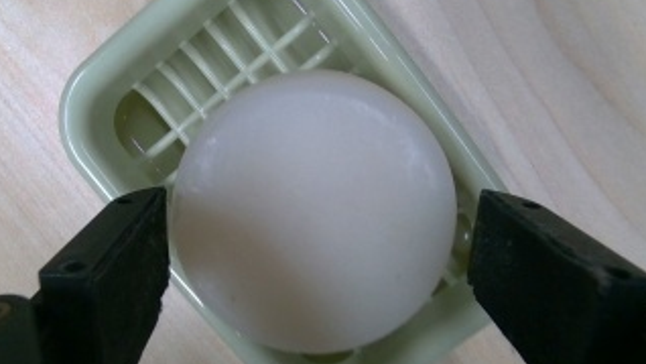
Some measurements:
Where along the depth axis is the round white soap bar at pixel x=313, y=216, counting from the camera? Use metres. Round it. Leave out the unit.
0.09

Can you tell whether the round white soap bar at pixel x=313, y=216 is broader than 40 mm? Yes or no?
Yes.

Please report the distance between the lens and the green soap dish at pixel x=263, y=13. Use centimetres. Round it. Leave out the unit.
13

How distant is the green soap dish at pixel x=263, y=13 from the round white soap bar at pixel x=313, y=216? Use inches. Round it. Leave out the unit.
3

